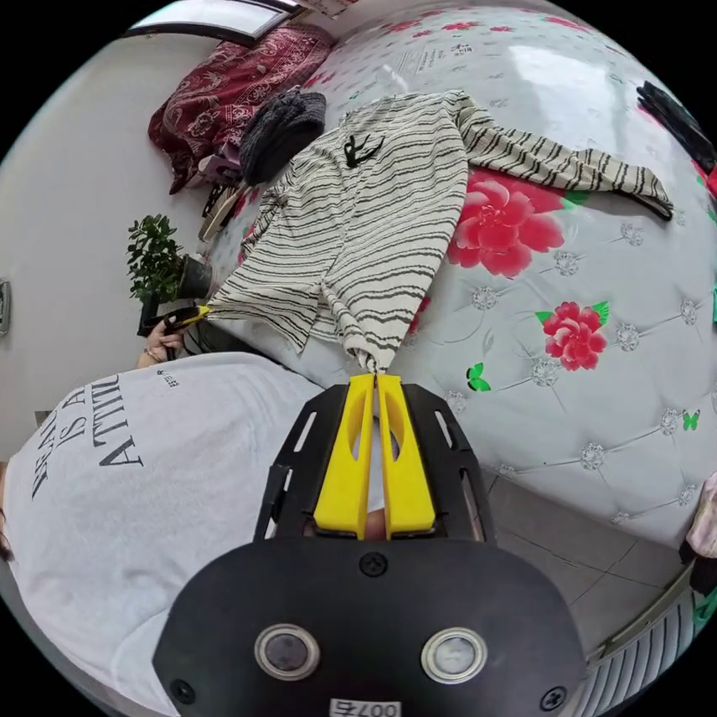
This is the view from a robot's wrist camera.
The surface at (465,286) is how far from the camera? [m] Reply in plain English.
0.333 m from the camera.
Figure out whether the surface at (543,345) or the surface at (497,314) is nearer the camera. Reply in plain English.
Pretty sure it's the surface at (543,345).
I need to know if the surface at (471,368) is closer than 0.5 m to the camera. (Y/N)
Y
Would you say the surface at (566,413) sits under 0.4 m away from the camera? (Y/N)
Y
How far from the camera would you say the surface at (519,252) is? [m] Reply in plain English.
I'd say 0.278 m.
how far between the surface at (543,345) and the surface at (465,286)
[m] Reply in plain English.
Looks like 0.145 m.
What's the z-distance of the surface at (487,384) from the camera? [m] Reply in plain English.
It's roughly 0.300 m from the lens.
